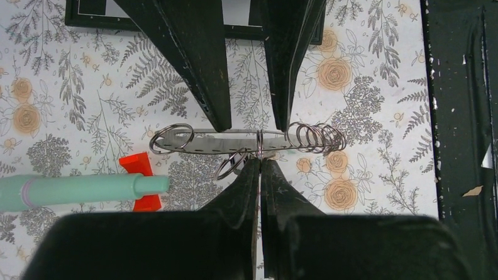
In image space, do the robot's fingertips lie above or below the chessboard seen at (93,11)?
The robot's fingertips appear below the chessboard seen at (93,11) in the photo.

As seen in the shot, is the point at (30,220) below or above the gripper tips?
The point at (30,220) appears below the gripper tips in the shot.

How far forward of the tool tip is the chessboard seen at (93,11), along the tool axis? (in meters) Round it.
Something like 0.24 meters.

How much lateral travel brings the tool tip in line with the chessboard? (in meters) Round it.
0.21 meters to the left, more or less.

